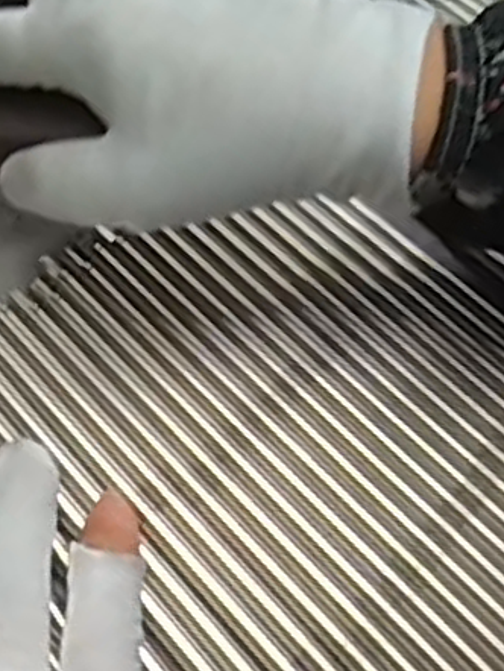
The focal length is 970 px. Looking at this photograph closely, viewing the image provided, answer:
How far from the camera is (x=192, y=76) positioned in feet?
0.774

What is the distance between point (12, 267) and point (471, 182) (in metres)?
0.157

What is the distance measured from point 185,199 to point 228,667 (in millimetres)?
127

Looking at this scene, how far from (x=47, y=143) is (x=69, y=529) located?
110mm

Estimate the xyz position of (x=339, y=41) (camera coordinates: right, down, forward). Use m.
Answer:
(0.022, -0.074, 0.240)

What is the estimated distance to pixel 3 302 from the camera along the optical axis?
31.5 cm

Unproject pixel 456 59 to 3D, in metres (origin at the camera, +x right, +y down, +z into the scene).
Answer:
(0.051, -0.069, 0.242)

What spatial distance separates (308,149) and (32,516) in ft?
0.410

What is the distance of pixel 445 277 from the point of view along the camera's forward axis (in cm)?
34.8

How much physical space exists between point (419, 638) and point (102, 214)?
0.147 metres

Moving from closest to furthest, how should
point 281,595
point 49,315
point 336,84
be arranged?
point 336,84 < point 281,595 < point 49,315

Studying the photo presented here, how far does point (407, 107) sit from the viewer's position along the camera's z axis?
0.234 metres

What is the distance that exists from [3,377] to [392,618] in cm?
13.4

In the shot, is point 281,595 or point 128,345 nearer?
point 281,595

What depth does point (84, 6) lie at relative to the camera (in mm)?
244

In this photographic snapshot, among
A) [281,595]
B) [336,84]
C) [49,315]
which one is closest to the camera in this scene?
[336,84]

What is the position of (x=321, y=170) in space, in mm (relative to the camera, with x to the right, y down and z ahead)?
(17, -41, 242)

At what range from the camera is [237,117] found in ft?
0.776

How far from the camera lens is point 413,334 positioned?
0.338 meters

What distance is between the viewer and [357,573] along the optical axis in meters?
0.294

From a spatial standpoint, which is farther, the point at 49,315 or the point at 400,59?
the point at 49,315

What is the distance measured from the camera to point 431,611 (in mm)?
294

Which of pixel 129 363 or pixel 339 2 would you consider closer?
pixel 339 2
